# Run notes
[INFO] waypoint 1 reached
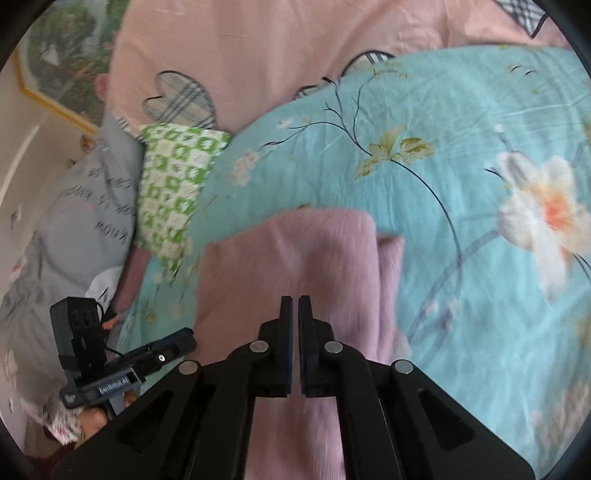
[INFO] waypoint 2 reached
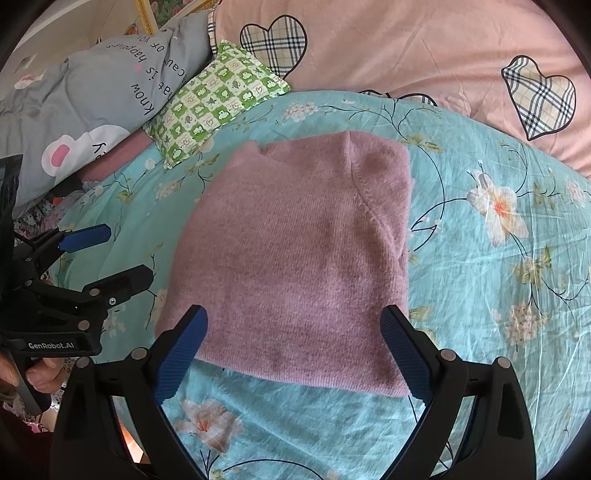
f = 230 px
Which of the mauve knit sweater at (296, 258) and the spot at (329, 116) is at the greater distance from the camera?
spot at (329, 116)

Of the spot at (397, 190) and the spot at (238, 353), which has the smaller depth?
spot at (238, 353)

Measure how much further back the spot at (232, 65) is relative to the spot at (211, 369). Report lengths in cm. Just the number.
24.8

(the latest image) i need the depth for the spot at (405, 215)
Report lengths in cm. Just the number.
18.3

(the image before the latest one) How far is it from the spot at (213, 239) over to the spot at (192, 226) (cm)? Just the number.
11.1

